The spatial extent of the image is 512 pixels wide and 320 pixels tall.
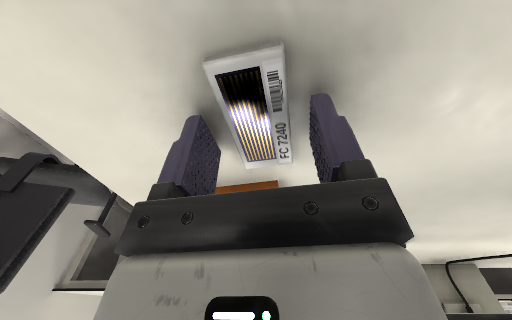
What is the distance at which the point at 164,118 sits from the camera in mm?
133

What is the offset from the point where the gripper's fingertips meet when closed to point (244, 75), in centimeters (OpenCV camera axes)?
(-0.8, -2.2, -3.0)

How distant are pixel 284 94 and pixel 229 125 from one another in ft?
0.135

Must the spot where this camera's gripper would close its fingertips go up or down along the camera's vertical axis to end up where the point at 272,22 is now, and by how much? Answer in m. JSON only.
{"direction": "up", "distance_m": 0.042}

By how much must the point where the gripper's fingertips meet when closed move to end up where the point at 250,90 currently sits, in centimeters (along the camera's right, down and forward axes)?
(-0.5, -1.7, -2.3)

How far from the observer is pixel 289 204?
0.209 feet

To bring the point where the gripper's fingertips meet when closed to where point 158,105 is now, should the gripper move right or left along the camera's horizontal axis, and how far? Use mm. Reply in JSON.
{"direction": "left", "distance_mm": 66}

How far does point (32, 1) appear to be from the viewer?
83 mm

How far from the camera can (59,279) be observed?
141.1 centimetres

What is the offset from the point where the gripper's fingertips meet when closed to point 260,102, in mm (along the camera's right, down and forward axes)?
(1, -12, -17)

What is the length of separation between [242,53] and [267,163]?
0.088 m

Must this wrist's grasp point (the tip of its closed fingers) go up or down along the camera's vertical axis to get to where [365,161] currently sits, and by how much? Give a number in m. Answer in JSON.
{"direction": "down", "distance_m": 0.022}

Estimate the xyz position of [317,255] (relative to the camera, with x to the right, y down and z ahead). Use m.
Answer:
(0.017, 0.027, 0.053)

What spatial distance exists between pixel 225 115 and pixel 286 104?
1.51 inches

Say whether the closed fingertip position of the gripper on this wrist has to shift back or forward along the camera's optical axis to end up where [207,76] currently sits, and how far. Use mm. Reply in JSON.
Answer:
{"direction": "back", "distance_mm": 29}

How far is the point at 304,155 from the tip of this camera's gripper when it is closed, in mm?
55

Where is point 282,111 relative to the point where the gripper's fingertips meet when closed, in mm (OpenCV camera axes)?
(14, -8, -12)

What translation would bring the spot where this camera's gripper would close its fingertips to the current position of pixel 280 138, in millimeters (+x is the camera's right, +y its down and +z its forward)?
(15, 7, 7)

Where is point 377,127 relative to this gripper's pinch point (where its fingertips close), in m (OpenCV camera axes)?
(0.086, -0.002, 0.009)

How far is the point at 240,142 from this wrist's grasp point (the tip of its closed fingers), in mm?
19
